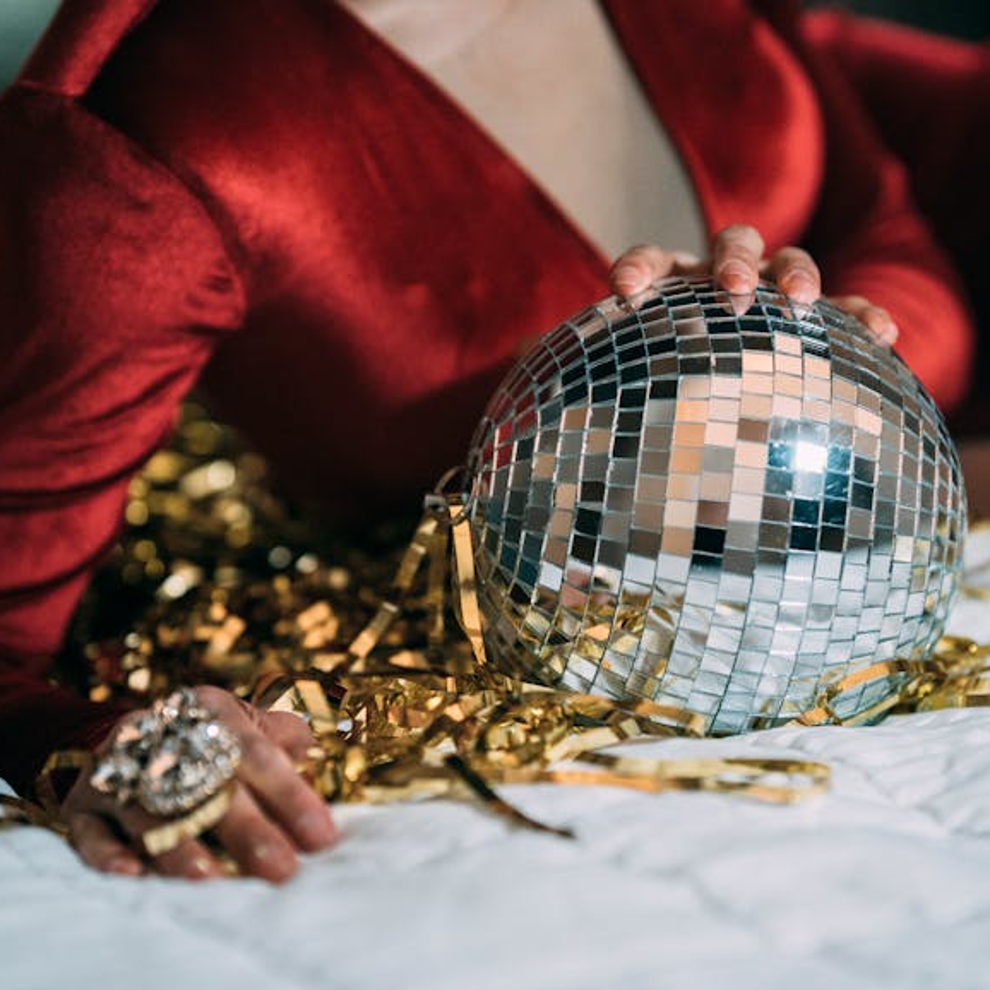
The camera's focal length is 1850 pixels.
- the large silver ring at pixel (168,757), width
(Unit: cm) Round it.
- 6 centimetres.
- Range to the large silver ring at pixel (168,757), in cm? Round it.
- 68 centimetres.
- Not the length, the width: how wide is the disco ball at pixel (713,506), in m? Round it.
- 0.20 metres.
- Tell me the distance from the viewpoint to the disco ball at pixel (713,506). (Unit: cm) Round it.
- 73 centimetres.
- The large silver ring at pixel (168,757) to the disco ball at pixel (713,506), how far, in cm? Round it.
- 23 centimetres.
